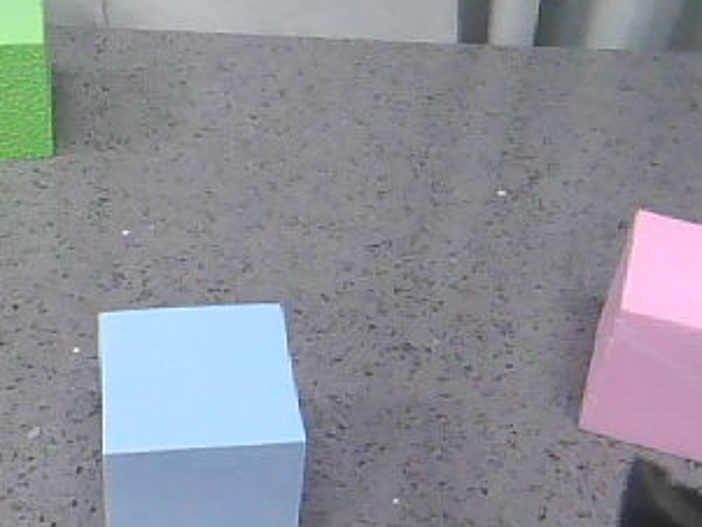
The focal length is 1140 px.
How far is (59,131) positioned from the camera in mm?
543

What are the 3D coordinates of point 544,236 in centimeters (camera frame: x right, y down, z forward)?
(8.5, -1.2, 51.4)

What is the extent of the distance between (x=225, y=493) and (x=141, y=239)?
0.18 m

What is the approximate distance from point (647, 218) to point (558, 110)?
0.587 feet

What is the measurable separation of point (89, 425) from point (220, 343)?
0.257 feet

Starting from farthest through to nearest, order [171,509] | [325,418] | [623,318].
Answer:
[325,418], [623,318], [171,509]

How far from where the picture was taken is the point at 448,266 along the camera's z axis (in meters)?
0.49

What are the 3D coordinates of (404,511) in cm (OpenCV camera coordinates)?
(1.8, 8.4, 38.9)

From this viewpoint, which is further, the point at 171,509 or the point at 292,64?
the point at 292,64

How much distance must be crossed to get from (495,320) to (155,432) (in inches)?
7.26

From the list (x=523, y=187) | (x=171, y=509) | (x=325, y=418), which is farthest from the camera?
(x=523, y=187)

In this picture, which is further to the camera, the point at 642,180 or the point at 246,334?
the point at 642,180

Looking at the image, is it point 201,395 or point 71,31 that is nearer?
point 201,395

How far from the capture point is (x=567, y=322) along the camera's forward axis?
0.47m

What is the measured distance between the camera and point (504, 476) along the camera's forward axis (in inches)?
15.94

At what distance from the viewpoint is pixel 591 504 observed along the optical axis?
400 mm

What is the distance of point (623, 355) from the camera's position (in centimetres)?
40.0

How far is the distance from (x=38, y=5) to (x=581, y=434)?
0.987ft

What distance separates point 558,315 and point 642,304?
8.5 centimetres

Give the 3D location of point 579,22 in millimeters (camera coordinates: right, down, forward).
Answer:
(130, -138, 677)

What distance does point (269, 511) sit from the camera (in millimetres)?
346

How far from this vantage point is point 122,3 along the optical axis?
0.63 metres

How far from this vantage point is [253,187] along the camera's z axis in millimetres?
523
